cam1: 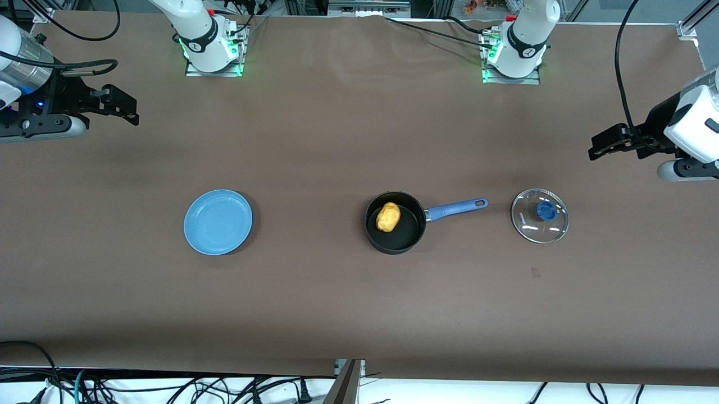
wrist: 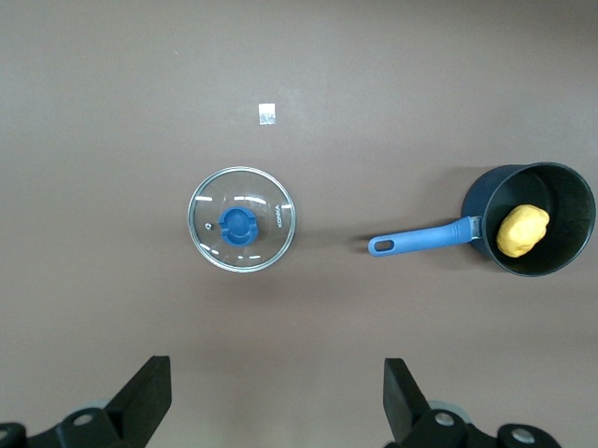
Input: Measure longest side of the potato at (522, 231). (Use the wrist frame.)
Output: Probably 8.6 centimetres.
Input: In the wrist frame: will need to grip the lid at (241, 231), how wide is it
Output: Probably around 17.1 centimetres.
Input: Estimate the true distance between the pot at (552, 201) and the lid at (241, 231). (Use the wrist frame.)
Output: ~49.6 centimetres
